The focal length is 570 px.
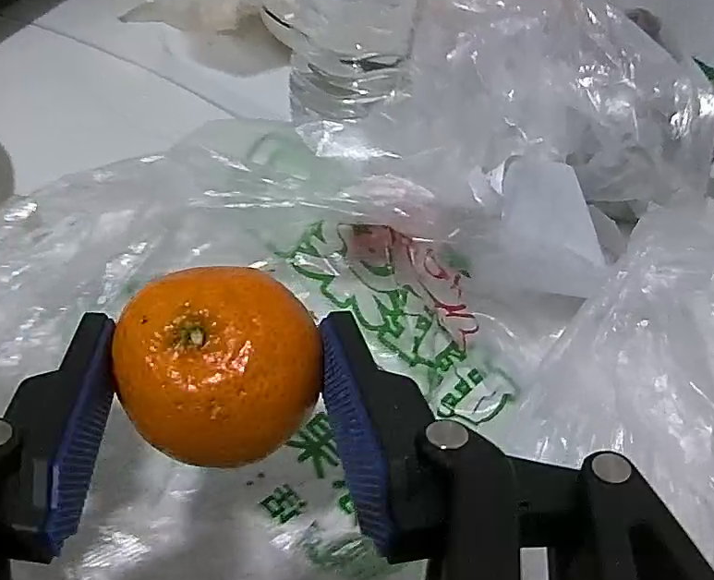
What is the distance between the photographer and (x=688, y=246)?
21.2 cm

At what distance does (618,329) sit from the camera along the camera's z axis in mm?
214

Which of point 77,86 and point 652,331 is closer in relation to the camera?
point 652,331

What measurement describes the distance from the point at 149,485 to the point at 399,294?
124 mm

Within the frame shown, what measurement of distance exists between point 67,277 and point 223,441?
0.130m

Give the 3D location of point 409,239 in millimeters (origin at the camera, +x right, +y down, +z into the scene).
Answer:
(22, -20, 235)

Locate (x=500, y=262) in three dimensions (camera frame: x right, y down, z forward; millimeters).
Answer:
(58, -9, 225)

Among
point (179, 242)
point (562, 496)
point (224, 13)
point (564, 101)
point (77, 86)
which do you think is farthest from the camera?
point (224, 13)

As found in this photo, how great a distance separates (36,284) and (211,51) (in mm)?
265

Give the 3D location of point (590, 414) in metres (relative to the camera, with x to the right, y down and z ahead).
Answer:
(0.093, 0.051, 0.207)

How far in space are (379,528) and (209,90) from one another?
1.084ft

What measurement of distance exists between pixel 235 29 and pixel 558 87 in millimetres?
289

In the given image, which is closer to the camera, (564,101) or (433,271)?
(564,101)

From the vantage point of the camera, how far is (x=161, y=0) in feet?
1.268

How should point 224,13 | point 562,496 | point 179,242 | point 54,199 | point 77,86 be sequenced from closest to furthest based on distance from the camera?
point 562,496, point 54,199, point 179,242, point 77,86, point 224,13

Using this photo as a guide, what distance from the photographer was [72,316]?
19.9 centimetres

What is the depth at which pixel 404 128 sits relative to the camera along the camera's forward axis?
0.726 feet

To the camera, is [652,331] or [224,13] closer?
[652,331]

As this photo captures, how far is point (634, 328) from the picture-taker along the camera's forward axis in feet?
0.699

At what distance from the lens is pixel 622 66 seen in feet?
0.624

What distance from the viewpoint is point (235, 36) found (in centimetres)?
40.0

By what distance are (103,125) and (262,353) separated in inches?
10.51

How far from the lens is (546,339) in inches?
9.40
